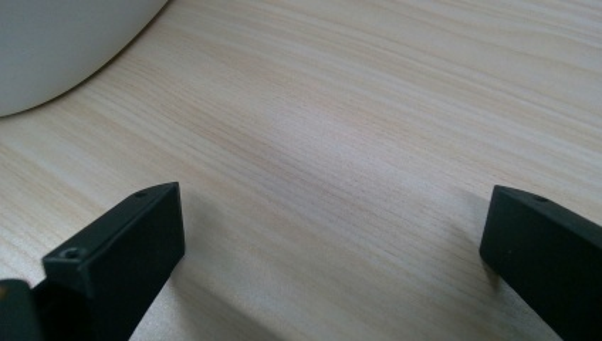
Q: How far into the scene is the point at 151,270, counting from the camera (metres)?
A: The depth is 0.068 m.
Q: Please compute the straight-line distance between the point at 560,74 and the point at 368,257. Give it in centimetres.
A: Best guess: 11.7 cm.
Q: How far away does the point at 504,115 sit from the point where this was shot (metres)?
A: Roughly 0.120 m.
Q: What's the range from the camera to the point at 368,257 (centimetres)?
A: It's 9.5 cm away.
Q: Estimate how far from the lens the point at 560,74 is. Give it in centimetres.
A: About 13.0 cm from the camera.
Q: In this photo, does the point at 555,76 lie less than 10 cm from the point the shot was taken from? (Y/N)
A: N
